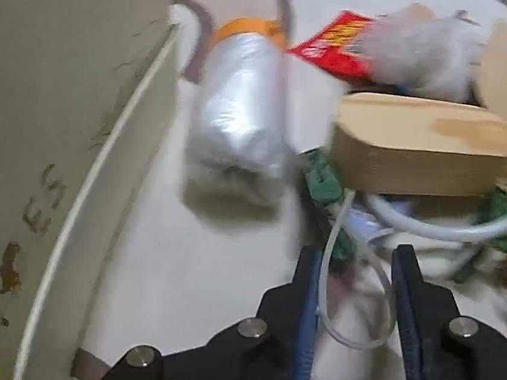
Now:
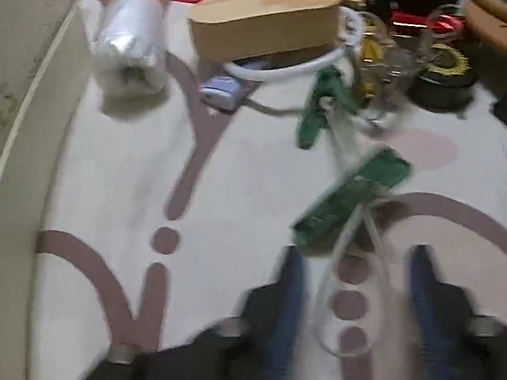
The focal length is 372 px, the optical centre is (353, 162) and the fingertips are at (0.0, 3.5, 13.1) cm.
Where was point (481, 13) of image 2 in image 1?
out of view
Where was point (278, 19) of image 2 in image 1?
[455, 161]
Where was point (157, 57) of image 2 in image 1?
[279, 164]
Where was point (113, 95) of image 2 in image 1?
[205, 188]
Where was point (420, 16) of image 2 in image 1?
out of view
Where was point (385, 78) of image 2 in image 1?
out of view
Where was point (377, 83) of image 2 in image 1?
out of view
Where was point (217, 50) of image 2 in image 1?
[367, 179]
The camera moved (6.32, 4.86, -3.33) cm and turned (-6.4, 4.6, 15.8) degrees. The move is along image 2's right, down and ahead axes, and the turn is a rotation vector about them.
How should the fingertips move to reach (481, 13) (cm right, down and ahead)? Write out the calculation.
Match in image 1: out of view, so can't triangulate
Depth ≈ 21.4 cm
Right of the camera ≈ 8.2 cm
Down from the camera ≈ -9.5 cm
From the fingertips = (right, down, depth) − fingertips = (8.2, -9.5, 21.4) − (0.0, 3.5, 13.1) = (8.2, -13.0, 8.3) cm
Is that point where the fingertips would close? no
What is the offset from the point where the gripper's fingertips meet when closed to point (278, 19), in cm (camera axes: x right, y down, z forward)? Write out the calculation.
Match in image 1: (455, 161)
Lens distortion: large, but it has little effect on this depth
Without the rotation = (455, 161) rotated by (6.4, -4.6, -15.8) degrees = (415, 97)
Disparity in x = 415 − 278 = 137 px
Pixels from centre = 415 − 353 = 62 px
Depth = (focal length × move right − pixels from centre × move ahead) / disparity = (372 × 6.32 − 62 × (-3.33)) / 137 = (2351.04 − (-206.46)) / 137 = 2557.5 / 137 = 18.7 cm
Right of the camera ≈ -4.0 cm
Down from the camera ≈ -7.7 cm
From the fingertips = (right, down, depth) − fingertips = (-4.0, -7.7, 18.7) − (0.0, 3.5, 13.1) = (-4.0, -11.2, 5.6) cm
Is that point where the fingertips would close? no
